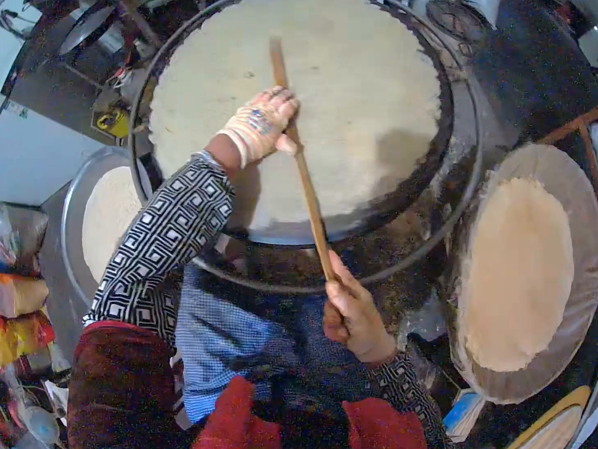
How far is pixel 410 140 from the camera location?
0.393 metres

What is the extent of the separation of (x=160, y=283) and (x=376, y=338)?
28.5 centimetres

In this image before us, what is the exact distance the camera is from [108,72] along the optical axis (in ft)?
2.576

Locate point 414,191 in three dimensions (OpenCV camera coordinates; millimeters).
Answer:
(198, -56, 396)

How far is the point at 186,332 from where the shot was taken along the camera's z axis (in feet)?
1.427

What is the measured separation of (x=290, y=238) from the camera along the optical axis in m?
0.404

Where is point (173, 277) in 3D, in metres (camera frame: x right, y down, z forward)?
(-0.136, 0.058, 0.247)

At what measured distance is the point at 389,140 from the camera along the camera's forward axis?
39.6 centimetres

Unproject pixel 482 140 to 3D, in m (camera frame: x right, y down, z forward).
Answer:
(0.388, -0.175, 0.406)

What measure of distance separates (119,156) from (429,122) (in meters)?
0.955

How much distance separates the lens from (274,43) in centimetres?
43.2

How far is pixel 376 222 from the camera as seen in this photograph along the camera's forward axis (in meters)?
0.396

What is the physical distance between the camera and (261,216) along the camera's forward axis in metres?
0.404

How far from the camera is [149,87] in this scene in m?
0.477
